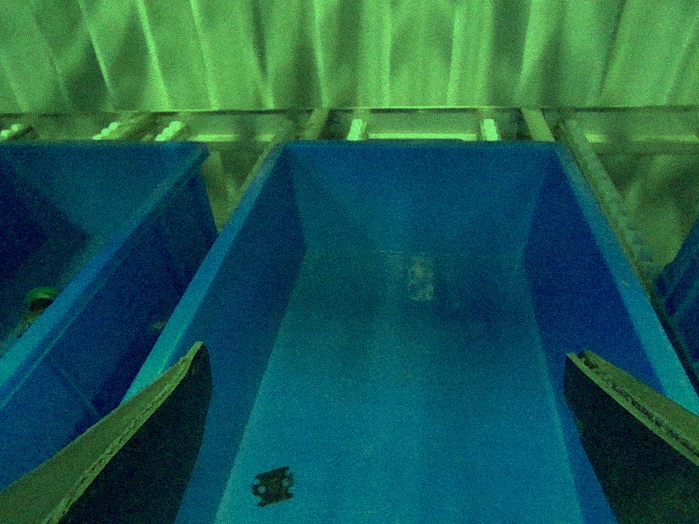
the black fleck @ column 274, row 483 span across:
3.9 cm
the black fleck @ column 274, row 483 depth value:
39.4 cm
